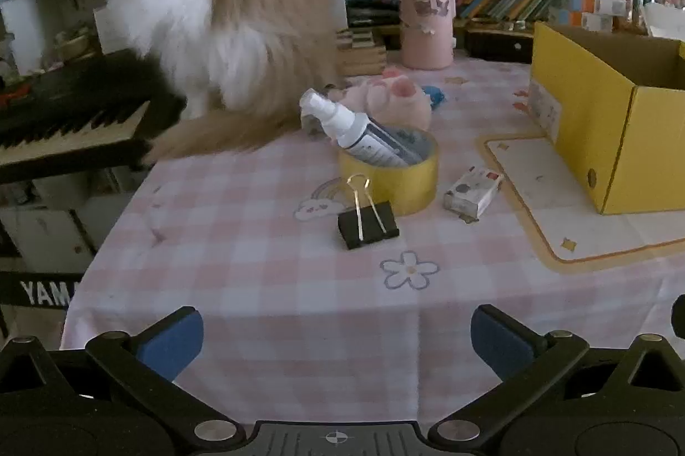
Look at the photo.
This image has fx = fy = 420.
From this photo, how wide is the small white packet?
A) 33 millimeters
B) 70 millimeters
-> A
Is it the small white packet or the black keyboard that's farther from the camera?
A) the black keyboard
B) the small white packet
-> A
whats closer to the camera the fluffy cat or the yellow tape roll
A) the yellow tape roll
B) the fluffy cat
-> A
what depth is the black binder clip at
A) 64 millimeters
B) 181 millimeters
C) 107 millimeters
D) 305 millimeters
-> D
